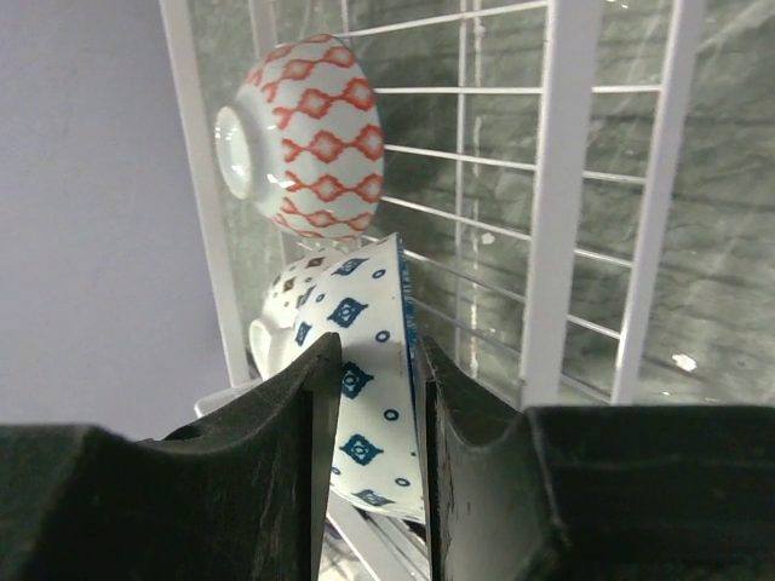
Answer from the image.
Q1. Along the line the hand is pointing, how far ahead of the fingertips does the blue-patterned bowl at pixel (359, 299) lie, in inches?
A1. About 0.7 in along the axis.

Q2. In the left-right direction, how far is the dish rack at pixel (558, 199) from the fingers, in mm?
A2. About 37 mm right, I think.

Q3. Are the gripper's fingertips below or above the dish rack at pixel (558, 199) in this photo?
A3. In the photo, the gripper's fingertips are below the dish rack at pixel (558, 199).

